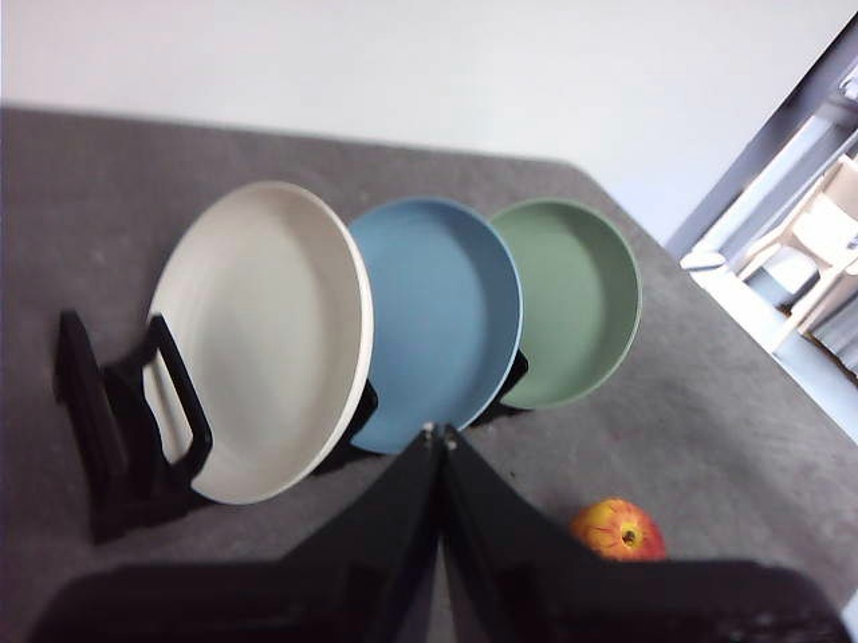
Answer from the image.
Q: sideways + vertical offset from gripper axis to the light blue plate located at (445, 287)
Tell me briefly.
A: It's 0.5 centimeters to the right and 6.7 centimeters down.
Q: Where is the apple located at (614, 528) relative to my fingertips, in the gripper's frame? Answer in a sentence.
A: You'd move 13.1 centimeters to the right, 23.2 centimeters down and 25.9 centimeters forward.
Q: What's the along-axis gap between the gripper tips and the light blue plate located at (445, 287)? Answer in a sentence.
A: The fingertips would draw level with the light blue plate located at (445, 287) after a forward move of 33.4 centimeters.
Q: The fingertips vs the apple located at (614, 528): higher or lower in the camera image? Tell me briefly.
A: The fingertips are higher in the camera image.
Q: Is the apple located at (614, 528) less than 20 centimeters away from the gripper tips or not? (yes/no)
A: no
